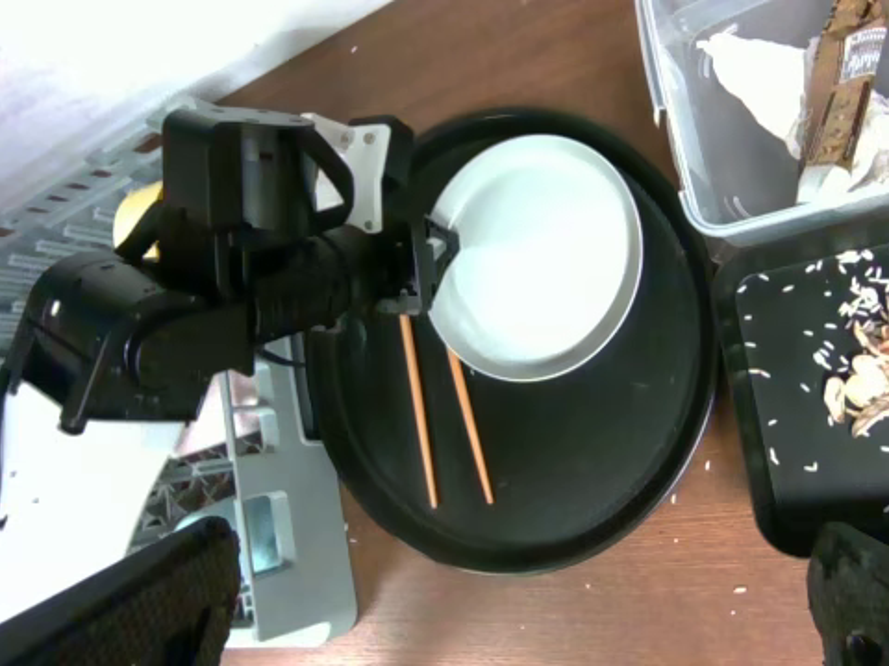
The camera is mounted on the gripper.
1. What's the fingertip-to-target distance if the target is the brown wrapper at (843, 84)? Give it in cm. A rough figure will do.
approx 36 centimetres
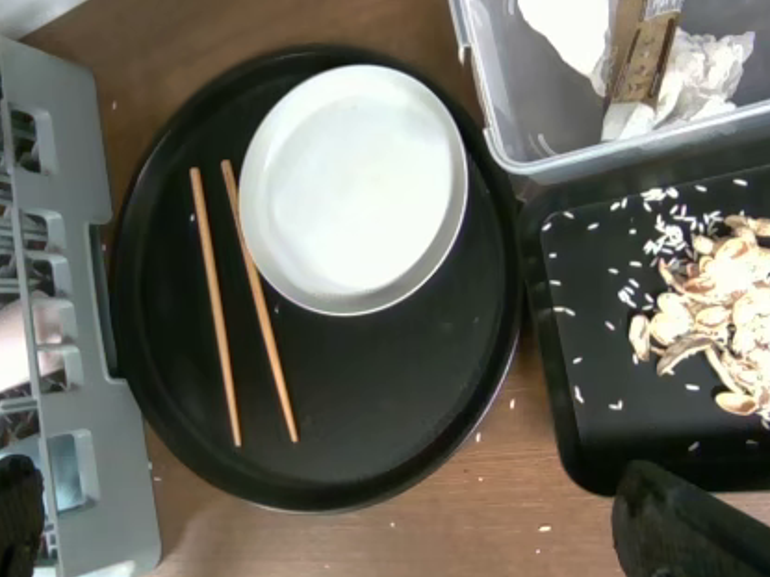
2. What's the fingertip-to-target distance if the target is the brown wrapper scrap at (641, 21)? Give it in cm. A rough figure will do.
approx 37 centimetres
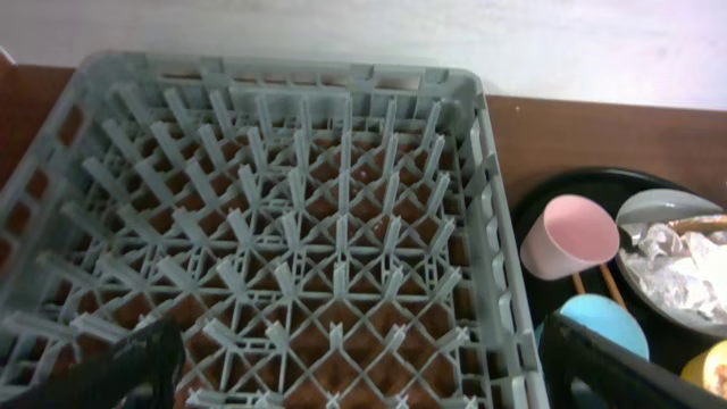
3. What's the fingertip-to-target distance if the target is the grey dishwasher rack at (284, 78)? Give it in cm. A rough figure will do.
approx 45 centimetres
